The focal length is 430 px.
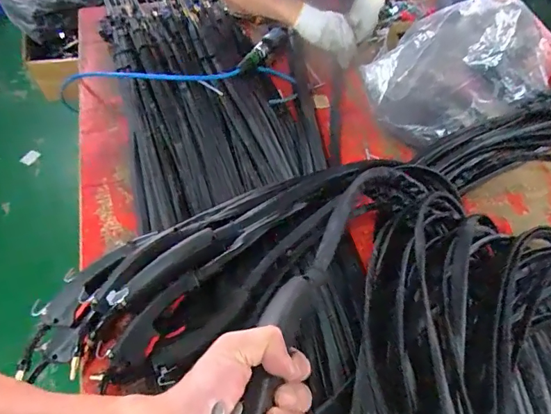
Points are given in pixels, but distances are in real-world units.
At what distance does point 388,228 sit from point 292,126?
0.356 meters

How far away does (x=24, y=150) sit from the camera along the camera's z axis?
192.4 cm

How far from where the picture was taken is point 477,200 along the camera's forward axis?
83.2 centimetres

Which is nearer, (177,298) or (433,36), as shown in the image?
(177,298)

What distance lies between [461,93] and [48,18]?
1.125m

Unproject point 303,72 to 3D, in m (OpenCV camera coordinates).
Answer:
(0.066, -0.315, 1.008)

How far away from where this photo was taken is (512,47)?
0.937 meters

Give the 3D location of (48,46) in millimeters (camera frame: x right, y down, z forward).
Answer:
(-698, -492, 1364)

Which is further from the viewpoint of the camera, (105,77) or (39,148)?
(39,148)

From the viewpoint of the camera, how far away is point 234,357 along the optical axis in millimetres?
303

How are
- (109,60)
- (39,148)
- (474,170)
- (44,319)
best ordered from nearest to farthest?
(44,319)
(474,170)
(109,60)
(39,148)

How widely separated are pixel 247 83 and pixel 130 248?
419 millimetres

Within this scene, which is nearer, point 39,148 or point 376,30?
point 376,30

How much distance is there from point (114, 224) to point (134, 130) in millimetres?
220

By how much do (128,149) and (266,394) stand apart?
0.731 m

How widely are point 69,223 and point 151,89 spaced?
1.298 m

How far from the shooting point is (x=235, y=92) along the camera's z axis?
0.890m

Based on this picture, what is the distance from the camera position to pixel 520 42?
3.096 feet

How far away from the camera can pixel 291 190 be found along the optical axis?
28.30 inches

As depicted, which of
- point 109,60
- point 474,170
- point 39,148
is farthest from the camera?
point 39,148

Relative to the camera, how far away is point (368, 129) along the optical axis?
2.954 feet

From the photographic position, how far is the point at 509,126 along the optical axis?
35.36 inches

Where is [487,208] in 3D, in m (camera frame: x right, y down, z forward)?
(0.420, 0.003, 0.830)
